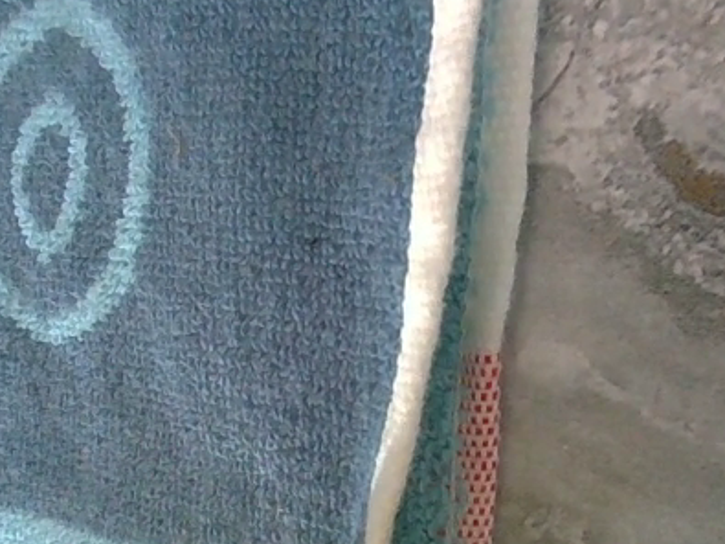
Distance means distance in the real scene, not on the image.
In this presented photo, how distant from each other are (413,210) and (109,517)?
0.067 metres

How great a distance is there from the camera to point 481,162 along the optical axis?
8.5cm

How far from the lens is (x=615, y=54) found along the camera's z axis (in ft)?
0.267

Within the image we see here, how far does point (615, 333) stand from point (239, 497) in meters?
0.055

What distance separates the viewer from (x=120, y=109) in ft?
0.335

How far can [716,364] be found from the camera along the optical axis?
79mm

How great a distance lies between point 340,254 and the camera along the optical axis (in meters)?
0.091

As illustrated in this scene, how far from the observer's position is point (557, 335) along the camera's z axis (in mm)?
85

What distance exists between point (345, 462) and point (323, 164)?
1.50 inches

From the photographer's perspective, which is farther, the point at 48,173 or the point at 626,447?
the point at 48,173

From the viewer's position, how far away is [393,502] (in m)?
0.085

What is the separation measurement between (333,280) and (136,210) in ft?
0.104

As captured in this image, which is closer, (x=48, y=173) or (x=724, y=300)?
(x=724, y=300)

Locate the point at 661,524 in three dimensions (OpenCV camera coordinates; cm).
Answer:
(3.5, 3.0, 8.2)

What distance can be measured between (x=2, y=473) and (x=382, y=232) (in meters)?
0.077

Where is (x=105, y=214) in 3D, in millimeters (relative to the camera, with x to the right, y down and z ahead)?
(-37, -8, 104)

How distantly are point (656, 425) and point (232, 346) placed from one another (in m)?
0.055

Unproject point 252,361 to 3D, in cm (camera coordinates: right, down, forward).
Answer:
(-1.5, 1.2, 9.6)

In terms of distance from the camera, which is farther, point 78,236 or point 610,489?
point 78,236

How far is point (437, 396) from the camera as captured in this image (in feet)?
0.287

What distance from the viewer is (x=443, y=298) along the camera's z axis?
0.086 m
